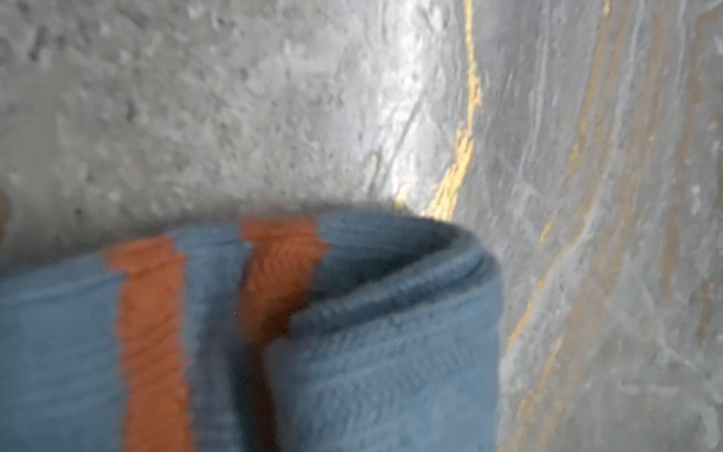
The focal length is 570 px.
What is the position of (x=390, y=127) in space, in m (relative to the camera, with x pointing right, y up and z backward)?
(0.005, 0.013, -0.083)

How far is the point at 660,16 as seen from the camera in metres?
0.097

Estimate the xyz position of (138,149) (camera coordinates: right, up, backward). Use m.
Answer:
(-0.027, 0.009, -0.073)

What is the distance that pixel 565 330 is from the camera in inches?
3.99

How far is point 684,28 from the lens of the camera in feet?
0.325

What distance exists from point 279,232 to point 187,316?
1.5 cm

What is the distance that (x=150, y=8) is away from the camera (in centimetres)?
7.1

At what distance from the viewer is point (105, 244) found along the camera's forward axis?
0.073m

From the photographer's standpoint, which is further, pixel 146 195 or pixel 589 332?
pixel 589 332

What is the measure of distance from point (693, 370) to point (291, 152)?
9.8cm

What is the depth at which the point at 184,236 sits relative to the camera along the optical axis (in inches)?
2.81

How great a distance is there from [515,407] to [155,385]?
0.062 metres

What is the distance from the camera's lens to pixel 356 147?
3.23 inches

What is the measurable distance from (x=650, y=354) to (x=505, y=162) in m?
0.053

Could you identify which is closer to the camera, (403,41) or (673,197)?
(403,41)

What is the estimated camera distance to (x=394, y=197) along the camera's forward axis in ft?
0.280

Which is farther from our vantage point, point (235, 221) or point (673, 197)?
point (673, 197)

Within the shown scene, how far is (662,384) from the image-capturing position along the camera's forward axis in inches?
4.45

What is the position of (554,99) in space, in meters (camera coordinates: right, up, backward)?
(0.032, 0.020, -0.092)

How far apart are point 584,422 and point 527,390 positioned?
17mm
